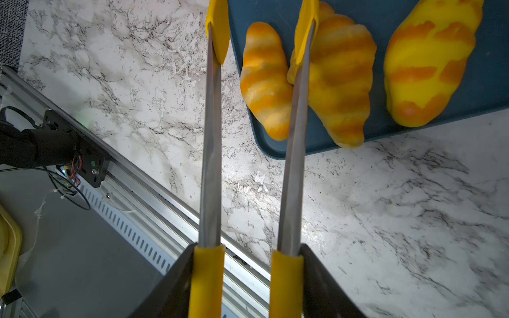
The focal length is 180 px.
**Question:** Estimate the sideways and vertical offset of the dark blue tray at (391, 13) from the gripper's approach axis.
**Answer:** Right: 14.9cm, up: 12.8cm

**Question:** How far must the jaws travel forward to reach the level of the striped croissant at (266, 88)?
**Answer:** Roughly 14.3cm

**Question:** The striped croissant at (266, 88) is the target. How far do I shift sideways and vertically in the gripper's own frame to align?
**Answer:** Right: 1.8cm, up: 6.1cm

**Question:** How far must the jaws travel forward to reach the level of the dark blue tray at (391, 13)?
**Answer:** Roughly 16.8cm

